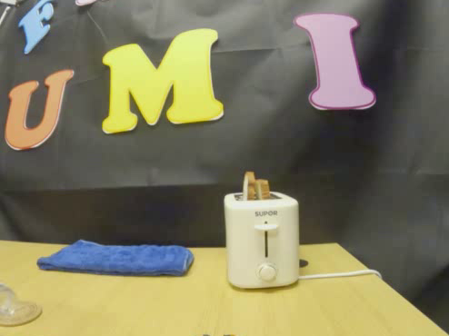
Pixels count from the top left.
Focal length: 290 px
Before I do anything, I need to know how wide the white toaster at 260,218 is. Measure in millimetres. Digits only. 119
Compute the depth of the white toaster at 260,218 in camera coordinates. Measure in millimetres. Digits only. 448
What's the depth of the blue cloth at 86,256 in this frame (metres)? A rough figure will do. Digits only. 0.60
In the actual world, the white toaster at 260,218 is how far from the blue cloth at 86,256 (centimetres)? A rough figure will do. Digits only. 41
